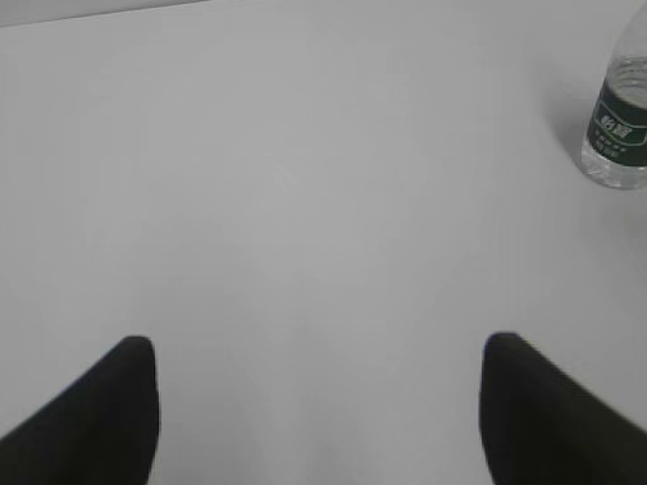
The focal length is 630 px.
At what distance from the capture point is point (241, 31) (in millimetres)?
649

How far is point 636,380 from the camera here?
0.383 meters

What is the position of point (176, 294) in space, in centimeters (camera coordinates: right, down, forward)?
(-10.4, 3.7, 44.6)

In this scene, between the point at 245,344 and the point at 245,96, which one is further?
the point at 245,96

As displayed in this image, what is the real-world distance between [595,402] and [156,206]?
44.3 centimetres

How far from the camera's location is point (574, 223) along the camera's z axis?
0.459m

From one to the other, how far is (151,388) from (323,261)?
339 mm

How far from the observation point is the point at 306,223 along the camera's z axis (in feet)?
1.569

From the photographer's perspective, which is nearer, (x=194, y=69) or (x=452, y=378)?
(x=452, y=378)

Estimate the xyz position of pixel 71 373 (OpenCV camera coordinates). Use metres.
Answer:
(-0.163, 0.084, 0.412)

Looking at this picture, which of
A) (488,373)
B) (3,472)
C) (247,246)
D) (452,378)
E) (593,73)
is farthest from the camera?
(593,73)

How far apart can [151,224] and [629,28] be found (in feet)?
1.181

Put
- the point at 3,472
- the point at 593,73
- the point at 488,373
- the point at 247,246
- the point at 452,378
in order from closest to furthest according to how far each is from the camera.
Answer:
the point at 3,472
the point at 488,373
the point at 452,378
the point at 247,246
the point at 593,73

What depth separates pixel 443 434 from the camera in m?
0.371

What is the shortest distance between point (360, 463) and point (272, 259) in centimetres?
15.7

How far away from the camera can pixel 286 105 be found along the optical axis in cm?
56.8

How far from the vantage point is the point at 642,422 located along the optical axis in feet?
1.208

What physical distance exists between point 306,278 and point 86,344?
154 mm

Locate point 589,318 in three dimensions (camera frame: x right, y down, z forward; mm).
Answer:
(168, 47, 411)

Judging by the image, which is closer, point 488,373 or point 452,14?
point 488,373

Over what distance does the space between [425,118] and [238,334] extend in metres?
0.253

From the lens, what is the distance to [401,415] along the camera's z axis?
1.247 ft

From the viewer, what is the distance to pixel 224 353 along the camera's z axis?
41.4 cm
